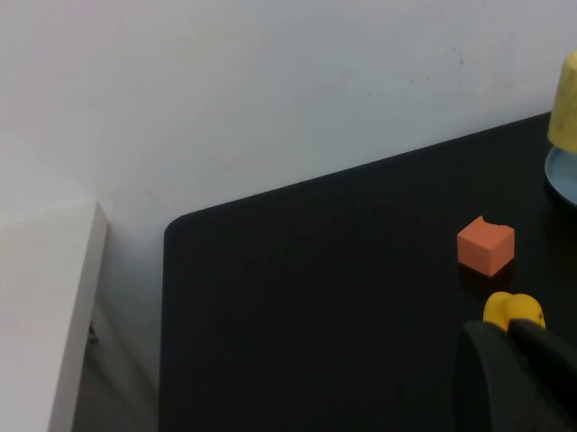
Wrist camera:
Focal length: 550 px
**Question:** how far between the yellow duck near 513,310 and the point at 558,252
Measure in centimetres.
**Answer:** 13.0 centimetres

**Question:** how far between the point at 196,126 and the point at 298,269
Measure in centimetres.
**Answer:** 22.5 centimetres

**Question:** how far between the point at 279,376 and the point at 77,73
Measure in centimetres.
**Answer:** 40.5 centimetres

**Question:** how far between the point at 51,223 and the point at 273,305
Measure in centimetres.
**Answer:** 33.5 centimetres

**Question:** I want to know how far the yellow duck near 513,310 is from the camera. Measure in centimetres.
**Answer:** 45.8 centimetres

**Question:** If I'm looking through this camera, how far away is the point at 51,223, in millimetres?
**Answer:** 715 millimetres

